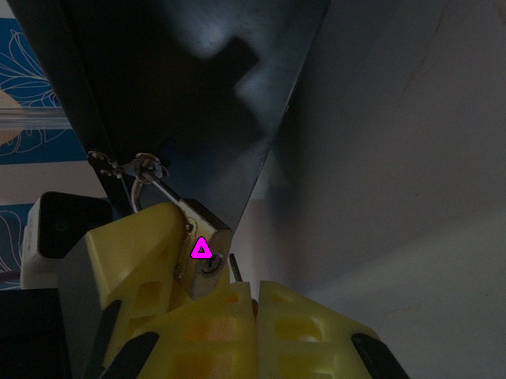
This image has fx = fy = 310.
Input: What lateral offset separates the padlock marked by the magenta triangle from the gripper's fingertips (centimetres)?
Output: 1.9 cm to the left
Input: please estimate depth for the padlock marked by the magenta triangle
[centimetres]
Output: 11.2 cm
